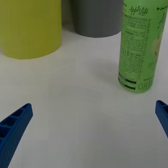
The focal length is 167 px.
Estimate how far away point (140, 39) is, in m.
0.237
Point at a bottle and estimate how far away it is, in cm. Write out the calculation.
Pixel: (142, 35)
Edges: (122, 20), (164, 27)
Apparent size = sqrt((164 - 122)^2 + (27 - 20)^2) = 43 px
Actual size: about 6.1 cm
Depth = focal length * actual size / apparent size = 167 * 6.1 / 43 = 23.7 cm
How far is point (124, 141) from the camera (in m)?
0.209
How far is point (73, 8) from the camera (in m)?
0.485
